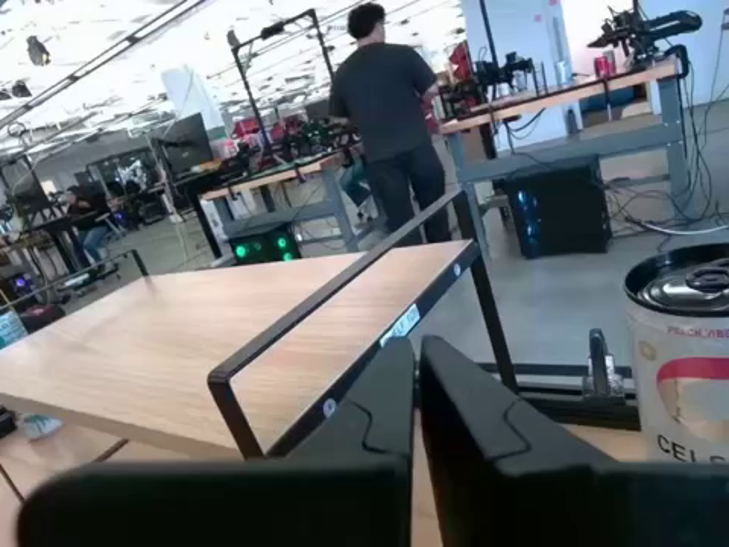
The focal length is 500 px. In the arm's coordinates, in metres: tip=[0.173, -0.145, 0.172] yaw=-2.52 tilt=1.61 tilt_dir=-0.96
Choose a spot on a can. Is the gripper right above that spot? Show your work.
Can: pixel (726, 298)
Going straight down, the gripper lands at: (466, 502)
Error right in the picture ≈ 0.095 m
Error up in the picture ≈ 0.045 m
Picture right, in the arm's axes = (cos(yaw), sin(yaw)) = (cos(-2.52), sin(-2.52)) = (-0.813, -0.582)
Picture up, in the arm's axes = (-sin(yaw), cos(yaw)) = (0.582, -0.813)
Move = error right × picture right + error up × picture up = 0.095 × (-0.813, -0.582) + 0.045 × (0.582, -0.813) = (-0.051, -0.092) m
Target = tip + move = (0.173, -0.145) + (-0.051, -0.092) = (0.122, -0.237) m
Distance to move = √((-0.051)² + (-0.092)²) = 0.105 m
Lined up (within 0.02 m)? 0.105 ≥ 0.02, so no
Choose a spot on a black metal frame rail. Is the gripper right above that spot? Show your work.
Black metal frame rail: pixel (470, 259)
Going straight down, the gripper lands at: (466, 502)
Error right in the picture ≈ 0.038 m
Error up in the picture ≈ 0.199 m
Picture right, in the arm's axes = (cos(yaw), sin(yaw)) = (cos(-2.52), sin(-2.52)) = (-0.813, -0.582)
Picture up, in the arm's axes = (-sin(yaw), cos(yaw)) = (0.582, -0.813)
Move = error right × picture right + error up × picture up = 0.038 × (-0.813, -0.582) + 0.199 × (0.582, -0.813) = (0.085, -0.184) m
Target = tip + move = (0.173, -0.145) + (0.085, -0.184) = (0.258, -0.329) m
Distance to move = √(0.085² + (-0.184)²) = 0.203 m
Lined up (within 0.02 m)? 0.203 ≥ 0.02, so no
